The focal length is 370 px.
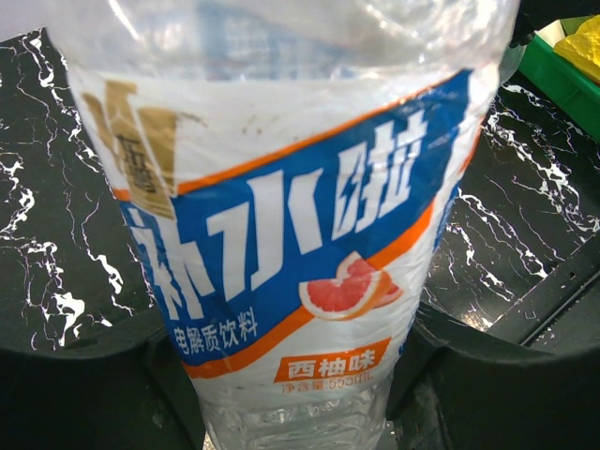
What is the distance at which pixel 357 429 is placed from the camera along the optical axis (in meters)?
0.097

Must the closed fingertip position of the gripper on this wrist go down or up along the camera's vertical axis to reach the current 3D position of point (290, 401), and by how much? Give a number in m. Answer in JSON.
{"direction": "down", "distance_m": 0.020}

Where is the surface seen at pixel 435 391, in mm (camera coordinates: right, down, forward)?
(26, 31, 70)

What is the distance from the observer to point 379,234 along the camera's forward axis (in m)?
0.060

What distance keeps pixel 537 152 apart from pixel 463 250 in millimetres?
210

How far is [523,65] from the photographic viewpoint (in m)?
0.570

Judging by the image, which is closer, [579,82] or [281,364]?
[281,364]

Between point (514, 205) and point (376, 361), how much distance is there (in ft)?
1.637

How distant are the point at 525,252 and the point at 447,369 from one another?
48.4 centimetres

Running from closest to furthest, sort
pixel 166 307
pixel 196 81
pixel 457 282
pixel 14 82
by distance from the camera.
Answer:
pixel 196 81
pixel 166 307
pixel 457 282
pixel 14 82

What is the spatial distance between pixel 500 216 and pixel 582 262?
12.1 cm

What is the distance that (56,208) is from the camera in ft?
1.438

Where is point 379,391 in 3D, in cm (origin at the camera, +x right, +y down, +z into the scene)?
(2.0, 4.1, 9.2)

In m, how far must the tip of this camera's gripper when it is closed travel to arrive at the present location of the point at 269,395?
0.070

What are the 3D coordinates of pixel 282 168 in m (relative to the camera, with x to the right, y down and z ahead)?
(-0.003, -0.008, 0.051)

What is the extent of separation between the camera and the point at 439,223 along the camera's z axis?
0.217 ft

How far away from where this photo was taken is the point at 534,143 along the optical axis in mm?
536

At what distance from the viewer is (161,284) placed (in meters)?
0.066

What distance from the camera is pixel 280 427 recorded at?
8.9 cm

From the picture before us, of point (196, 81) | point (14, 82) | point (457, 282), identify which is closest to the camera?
point (196, 81)

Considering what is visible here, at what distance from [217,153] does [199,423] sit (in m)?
0.084

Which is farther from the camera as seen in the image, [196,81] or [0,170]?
[0,170]

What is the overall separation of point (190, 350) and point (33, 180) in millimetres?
492

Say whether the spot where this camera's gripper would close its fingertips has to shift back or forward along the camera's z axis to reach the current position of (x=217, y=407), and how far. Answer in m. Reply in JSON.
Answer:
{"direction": "back", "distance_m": 0.061}

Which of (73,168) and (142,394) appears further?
(73,168)

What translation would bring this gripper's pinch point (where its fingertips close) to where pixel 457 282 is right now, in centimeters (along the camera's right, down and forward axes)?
(19.4, 4.7, 29.7)

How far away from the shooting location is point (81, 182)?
0.453m
